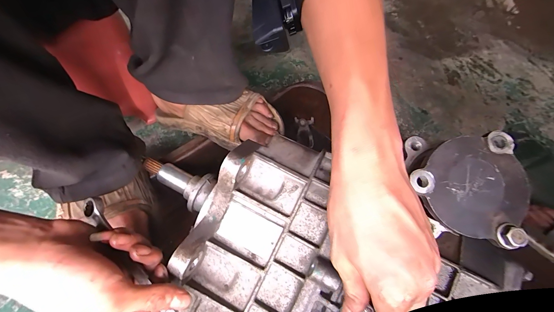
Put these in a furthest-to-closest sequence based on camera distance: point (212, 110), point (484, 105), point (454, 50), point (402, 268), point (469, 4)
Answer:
point (469, 4) → point (454, 50) → point (484, 105) → point (212, 110) → point (402, 268)

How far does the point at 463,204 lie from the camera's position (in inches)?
7.18

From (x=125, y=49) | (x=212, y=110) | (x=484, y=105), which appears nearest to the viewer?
(x=212, y=110)

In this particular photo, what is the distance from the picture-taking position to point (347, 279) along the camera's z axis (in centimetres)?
17.7

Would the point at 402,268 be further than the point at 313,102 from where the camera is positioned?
No

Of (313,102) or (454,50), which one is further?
(454,50)

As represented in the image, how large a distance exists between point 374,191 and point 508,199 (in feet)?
0.36

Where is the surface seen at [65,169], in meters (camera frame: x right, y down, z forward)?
(-0.168, 0.010, 0.193)

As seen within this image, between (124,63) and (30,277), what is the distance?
0.36 meters

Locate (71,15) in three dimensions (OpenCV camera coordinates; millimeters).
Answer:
(-262, -179, 310)

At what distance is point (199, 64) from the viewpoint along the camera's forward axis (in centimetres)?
25.5

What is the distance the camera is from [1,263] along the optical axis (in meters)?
0.15

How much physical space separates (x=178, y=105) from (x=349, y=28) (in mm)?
272

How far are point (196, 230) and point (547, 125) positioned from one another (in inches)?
32.40

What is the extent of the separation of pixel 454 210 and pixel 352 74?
12.7 centimetres

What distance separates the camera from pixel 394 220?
152 millimetres

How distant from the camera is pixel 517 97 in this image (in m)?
0.62

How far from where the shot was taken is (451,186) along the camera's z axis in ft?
0.60

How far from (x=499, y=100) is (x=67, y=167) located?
2.778ft

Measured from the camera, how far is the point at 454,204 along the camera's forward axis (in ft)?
0.60

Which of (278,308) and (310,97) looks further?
(310,97)

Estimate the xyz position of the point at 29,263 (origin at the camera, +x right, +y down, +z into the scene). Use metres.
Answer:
(-0.160, 0.070, 0.157)

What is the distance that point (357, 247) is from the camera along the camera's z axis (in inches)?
6.04
